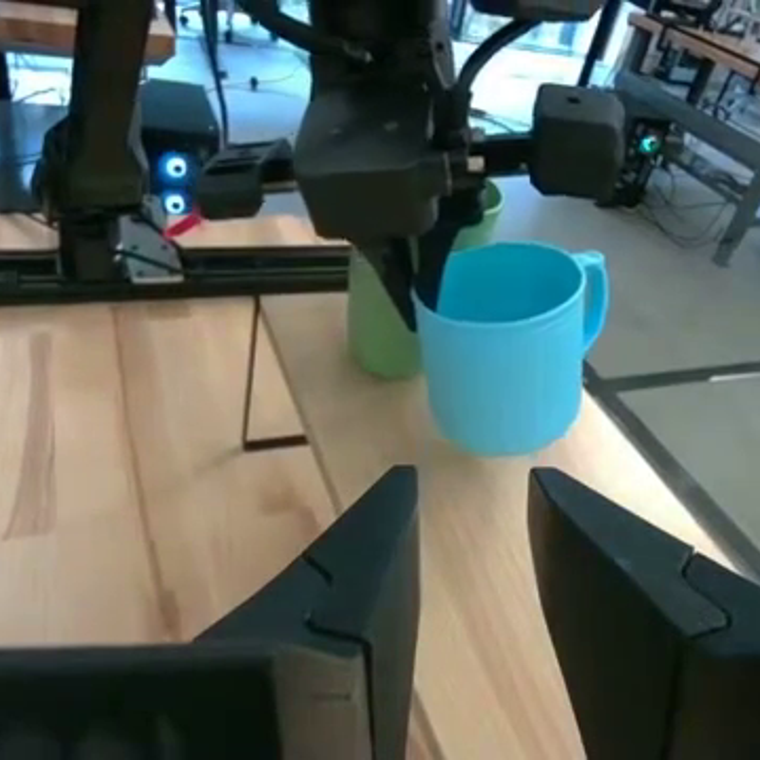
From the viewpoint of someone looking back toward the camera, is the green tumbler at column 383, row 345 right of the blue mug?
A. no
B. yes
B
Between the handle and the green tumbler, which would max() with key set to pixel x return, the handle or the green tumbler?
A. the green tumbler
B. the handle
B
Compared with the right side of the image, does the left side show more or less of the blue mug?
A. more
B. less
B
